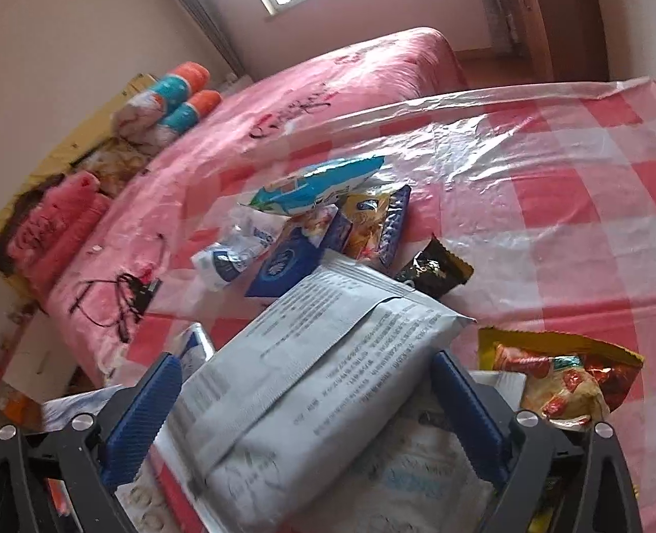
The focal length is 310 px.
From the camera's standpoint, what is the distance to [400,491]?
3.86 inches

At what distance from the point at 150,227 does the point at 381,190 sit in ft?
2.640

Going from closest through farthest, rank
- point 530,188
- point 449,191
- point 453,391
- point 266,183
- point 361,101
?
point 453,391 < point 530,188 < point 449,191 < point 266,183 < point 361,101

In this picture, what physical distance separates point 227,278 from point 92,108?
243.4cm

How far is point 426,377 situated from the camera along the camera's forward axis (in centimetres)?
11.4

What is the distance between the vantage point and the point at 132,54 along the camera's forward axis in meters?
1.772

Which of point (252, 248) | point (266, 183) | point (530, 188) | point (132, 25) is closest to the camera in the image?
point (530, 188)

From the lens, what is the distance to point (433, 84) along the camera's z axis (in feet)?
2.766

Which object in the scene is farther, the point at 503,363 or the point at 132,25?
the point at 132,25

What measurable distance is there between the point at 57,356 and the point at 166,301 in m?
1.695

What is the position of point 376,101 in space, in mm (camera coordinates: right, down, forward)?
(112, -369, 628)

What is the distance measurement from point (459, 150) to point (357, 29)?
2450mm

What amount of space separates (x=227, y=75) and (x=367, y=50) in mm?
1874

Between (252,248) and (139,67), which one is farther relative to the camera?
(139,67)

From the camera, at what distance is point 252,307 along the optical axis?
23.4 centimetres

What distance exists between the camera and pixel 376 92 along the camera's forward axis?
655 mm

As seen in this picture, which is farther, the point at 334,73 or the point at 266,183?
the point at 334,73

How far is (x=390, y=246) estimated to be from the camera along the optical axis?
19.7 centimetres

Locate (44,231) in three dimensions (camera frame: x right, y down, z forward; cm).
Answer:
(-135.3, -17.4, 103.7)

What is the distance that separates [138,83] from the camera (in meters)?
1.836

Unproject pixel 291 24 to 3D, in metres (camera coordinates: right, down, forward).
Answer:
(-0.273, -2.027, 2.045)

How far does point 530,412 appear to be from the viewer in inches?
2.62
